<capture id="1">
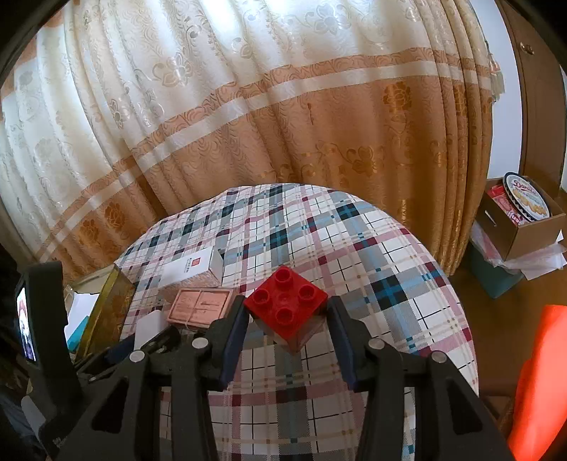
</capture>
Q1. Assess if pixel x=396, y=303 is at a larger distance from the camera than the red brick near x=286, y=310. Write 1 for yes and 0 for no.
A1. 1

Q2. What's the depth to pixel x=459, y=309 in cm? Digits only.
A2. 10.5

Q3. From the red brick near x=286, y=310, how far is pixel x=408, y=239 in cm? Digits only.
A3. 13.4

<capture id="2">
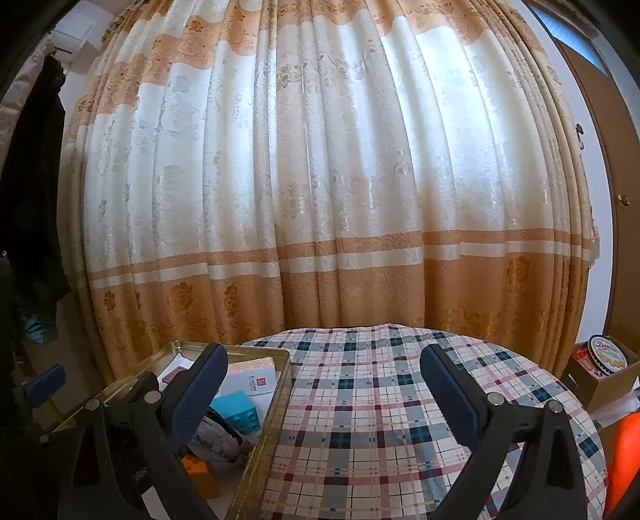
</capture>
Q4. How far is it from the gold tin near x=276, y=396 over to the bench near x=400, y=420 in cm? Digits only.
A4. 13.7

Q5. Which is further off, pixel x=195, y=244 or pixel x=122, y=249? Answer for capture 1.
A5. pixel x=122, y=249

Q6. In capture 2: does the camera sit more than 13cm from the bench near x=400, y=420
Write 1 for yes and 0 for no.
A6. 1

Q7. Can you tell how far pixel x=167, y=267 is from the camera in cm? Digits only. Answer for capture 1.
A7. 23.4

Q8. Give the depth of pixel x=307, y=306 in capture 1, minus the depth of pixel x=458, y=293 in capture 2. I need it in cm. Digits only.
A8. -40.5

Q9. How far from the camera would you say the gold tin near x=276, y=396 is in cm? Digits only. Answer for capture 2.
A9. 21.8

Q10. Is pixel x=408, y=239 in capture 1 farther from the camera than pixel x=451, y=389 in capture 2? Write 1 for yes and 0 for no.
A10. 1

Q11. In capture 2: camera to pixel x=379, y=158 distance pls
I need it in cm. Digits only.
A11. 47.1

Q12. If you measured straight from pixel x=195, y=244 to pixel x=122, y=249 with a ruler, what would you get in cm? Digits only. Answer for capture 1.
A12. 36.7

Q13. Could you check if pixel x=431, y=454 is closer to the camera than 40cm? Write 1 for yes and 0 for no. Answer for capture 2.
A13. 1

